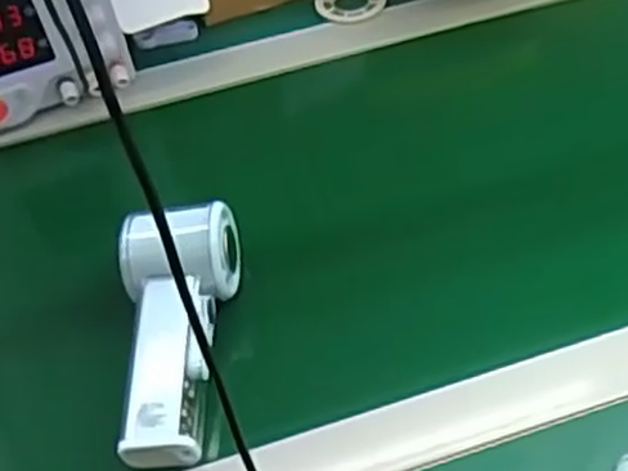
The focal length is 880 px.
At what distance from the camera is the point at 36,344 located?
2.942 feet

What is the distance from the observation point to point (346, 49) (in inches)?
28.39

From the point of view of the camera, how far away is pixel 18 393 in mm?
918

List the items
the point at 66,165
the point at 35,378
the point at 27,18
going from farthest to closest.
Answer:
1. the point at 35,378
2. the point at 66,165
3. the point at 27,18

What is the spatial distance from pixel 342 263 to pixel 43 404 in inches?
13.44

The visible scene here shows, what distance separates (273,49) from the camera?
706 millimetres

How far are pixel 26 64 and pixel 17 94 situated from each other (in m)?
0.024

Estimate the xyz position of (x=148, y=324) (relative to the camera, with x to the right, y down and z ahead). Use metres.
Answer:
(-0.094, 0.051, 0.512)

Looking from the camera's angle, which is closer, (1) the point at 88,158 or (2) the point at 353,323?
(1) the point at 88,158

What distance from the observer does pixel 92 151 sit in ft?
2.546

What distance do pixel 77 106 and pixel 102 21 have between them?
78 millimetres

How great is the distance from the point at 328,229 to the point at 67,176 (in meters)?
0.264

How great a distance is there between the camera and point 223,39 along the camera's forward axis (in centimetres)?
74.5

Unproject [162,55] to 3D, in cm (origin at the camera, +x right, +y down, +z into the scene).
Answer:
(-12.4, -14.8, 73.1)

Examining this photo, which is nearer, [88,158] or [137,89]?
[137,89]

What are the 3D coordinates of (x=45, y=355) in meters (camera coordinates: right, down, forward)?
(-0.268, 0.120, 0.908)

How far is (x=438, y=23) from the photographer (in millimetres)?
717

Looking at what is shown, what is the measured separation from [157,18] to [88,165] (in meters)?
0.165

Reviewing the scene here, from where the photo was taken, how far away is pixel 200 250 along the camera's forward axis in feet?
1.655

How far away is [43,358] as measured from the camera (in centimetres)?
90.9

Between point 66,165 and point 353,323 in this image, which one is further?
point 353,323

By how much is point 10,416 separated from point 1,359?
0.238ft

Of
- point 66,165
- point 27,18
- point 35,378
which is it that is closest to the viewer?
point 27,18
